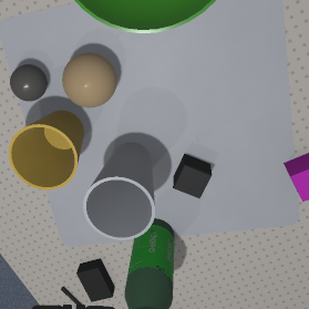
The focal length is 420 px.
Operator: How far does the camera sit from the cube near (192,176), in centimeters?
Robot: around 46.0 cm
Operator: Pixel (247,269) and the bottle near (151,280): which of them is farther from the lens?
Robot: pixel (247,269)
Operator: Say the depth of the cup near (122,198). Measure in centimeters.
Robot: around 45.9 cm
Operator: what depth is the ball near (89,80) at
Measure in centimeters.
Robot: around 39.9 cm
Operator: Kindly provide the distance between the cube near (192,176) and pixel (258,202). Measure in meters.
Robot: around 0.095 m
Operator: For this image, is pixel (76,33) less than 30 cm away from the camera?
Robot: no
